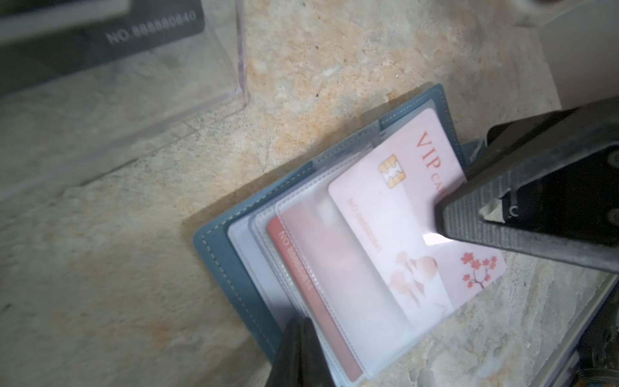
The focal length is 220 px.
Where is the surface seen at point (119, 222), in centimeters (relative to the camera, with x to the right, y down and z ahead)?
(-6.3, 0.5, 7.6)

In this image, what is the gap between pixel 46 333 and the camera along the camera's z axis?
0.07 metres

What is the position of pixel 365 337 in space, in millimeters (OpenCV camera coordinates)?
(30, 54, 95)

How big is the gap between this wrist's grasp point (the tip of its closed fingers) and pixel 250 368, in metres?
0.03

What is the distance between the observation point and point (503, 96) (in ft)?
0.56

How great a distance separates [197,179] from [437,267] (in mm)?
111

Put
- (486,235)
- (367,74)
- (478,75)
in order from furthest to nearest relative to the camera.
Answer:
(478,75) → (367,74) → (486,235)

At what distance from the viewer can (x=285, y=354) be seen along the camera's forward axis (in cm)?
7.2

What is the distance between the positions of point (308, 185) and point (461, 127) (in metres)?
0.13

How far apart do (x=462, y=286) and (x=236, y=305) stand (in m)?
0.11

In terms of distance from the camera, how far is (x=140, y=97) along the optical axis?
0.08 metres

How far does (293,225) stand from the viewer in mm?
85

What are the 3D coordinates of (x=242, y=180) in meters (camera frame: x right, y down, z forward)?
(-0.024, -0.010, 0.092)

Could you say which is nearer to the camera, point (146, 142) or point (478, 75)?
point (146, 142)

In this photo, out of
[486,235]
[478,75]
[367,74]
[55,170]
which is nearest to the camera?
[55,170]

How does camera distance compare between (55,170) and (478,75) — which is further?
(478,75)

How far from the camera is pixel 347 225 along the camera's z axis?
90 millimetres

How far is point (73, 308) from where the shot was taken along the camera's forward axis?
71 millimetres

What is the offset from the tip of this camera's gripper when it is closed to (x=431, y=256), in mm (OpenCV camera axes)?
(62, -29, 4)

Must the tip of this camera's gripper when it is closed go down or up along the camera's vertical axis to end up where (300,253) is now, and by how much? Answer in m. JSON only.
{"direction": "up", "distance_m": 0.033}

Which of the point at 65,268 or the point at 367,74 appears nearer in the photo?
the point at 65,268

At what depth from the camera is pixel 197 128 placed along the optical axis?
8.4 cm

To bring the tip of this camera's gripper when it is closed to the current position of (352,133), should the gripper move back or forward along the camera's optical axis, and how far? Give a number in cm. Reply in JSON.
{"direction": "forward", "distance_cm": 1.9}

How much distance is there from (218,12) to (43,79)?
0.06 metres

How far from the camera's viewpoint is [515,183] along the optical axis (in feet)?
0.28

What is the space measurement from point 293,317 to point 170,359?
0.161ft

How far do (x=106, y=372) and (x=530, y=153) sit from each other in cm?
17.6
